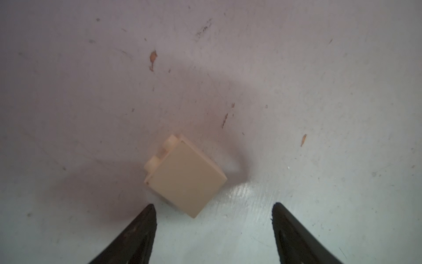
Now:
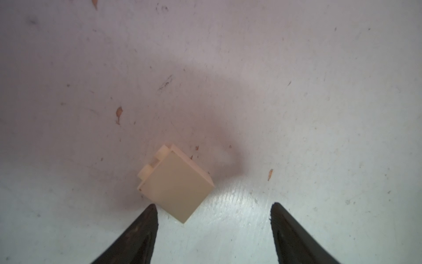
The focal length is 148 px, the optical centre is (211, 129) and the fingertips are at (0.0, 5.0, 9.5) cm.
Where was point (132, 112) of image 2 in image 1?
[167, 58]
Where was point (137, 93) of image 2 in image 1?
[173, 37]
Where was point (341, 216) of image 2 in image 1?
[366, 188]
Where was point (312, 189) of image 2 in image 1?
[342, 158]
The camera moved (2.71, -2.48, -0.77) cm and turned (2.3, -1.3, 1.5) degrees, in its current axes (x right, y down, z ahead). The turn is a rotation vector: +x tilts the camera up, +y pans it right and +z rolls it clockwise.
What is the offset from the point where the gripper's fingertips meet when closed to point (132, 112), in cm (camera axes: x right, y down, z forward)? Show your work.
Same point in image 1: (167, 58)
Lens distortion: small
Without the rotation = (167, 58) rotated by (-2.3, 1.3, -1.5) degrees = (170, 67)
Shift in y = 67 - 112 = -45 px
Pixels from centre = 67 - 129 = -62 px
Depth = (focal length * move down - pixels from centre * move ahead) / shift = (148 * (-2.48) - (-62) * (-0.77)) / (-45) = (-367.04 - 47.74) / (-45) = -414.78 / (-45) = 9.2 cm
Right of the camera = (x - centre x) * depth / focal length = (132 - 211) * 9.2 / 148 = -4.9 cm
Down from the camera = (y - centre y) * depth / focal length = (112 - 129) * 9.2 / 148 = -1.1 cm
Offset = (right, down, depth) - fingertips = (-4.9, -1.1, 9.2) - (0.0, 5.0, 9.5) = (-4.9, -6.1, -0.3) cm
Between the fingers? no
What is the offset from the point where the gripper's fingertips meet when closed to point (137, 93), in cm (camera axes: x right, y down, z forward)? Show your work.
Same point in image 1: (173, 37)
Lens distortion: small
Without the rotation = (173, 37) rotated by (-2.3, 1.3, -1.5) degrees = (175, 46)
Shift in y = 46 - 93 = -47 px
Pixels from centre = 46 - 129 = -83 px
Depth = (focal length * move down - pixels from centre * move ahead) / shift = (148 * (-2.48) - (-83) * (-0.77)) / (-47) = (-367.04 - 63.91) / (-47) = -430.95 / (-47) = 9.2 cm
Right of the camera = (x - centre x) * depth / focal length = (137 - 211) * 9.2 / 148 = -4.6 cm
Down from the camera = (y - centre y) * depth / focal length = (93 - 129) * 9.2 / 148 = -2.2 cm
Offset = (right, down, depth) - fingertips = (-4.6, -2.2, 9.2) - (0.0, 5.0, 9.5) = (-4.6, -7.2, -0.3) cm
Between the fingers? no
